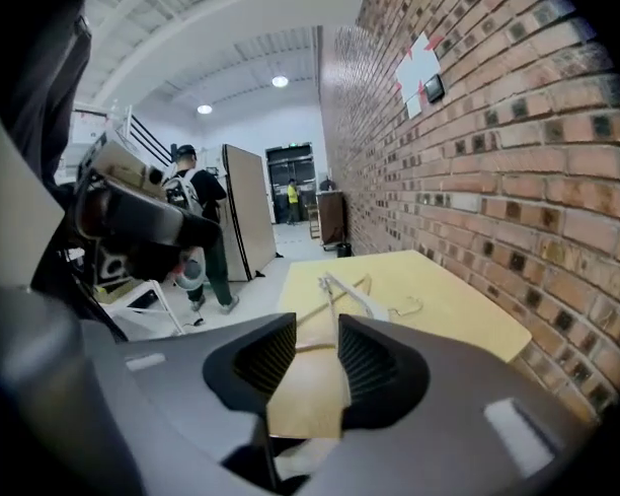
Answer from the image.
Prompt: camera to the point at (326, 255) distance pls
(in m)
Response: 2.59

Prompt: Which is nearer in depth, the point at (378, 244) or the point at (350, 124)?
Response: point at (378, 244)

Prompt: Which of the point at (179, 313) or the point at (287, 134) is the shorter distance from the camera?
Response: point at (179, 313)

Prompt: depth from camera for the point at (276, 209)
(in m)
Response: 5.06

